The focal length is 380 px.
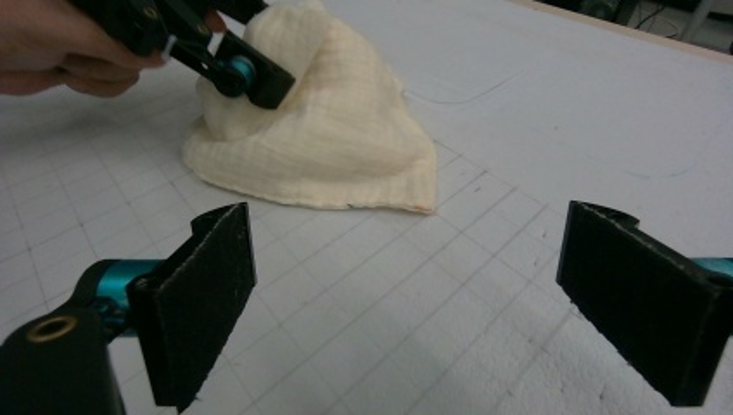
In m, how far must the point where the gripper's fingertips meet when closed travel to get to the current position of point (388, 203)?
0.09

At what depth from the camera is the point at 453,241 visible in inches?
7.26

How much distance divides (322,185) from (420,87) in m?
0.13

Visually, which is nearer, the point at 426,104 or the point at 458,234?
the point at 458,234

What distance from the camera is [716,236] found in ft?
0.61

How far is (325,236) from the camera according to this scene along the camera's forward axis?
18.7 centimetres

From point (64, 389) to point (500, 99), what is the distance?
0.931 ft

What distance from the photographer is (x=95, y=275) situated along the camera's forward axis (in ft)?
0.24

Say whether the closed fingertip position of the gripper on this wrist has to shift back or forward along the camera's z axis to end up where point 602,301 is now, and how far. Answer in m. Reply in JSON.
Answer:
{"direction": "back", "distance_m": 0.028}

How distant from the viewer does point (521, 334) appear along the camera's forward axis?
0.15 meters

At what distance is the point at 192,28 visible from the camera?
0.19m

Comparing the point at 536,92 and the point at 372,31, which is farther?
the point at 372,31

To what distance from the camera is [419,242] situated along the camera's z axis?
0.18m

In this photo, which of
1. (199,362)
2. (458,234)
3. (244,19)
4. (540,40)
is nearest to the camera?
(199,362)

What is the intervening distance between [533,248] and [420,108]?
13.2 centimetres

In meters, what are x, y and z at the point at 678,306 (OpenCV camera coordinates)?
(0.055, 0.018, 0.066)

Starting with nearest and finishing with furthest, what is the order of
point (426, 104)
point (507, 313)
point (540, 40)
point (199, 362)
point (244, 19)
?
point (199, 362) < point (507, 313) < point (244, 19) < point (426, 104) < point (540, 40)

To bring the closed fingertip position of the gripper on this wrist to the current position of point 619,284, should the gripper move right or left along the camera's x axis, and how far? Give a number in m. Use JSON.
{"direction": "right", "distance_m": 0.045}

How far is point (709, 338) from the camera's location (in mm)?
62

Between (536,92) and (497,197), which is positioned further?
(536,92)

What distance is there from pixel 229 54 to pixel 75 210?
119 millimetres

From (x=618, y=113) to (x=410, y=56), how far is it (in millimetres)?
165

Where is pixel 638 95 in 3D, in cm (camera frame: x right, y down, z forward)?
(20.3, -8.3, 27.8)

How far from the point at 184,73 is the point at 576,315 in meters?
0.32

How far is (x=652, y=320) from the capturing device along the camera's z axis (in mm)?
71

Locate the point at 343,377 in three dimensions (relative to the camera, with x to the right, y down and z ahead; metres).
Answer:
(-0.009, 0.064, 0.140)

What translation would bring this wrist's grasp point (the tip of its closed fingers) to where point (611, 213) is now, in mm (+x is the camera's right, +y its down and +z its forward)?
(47, -5, -27)
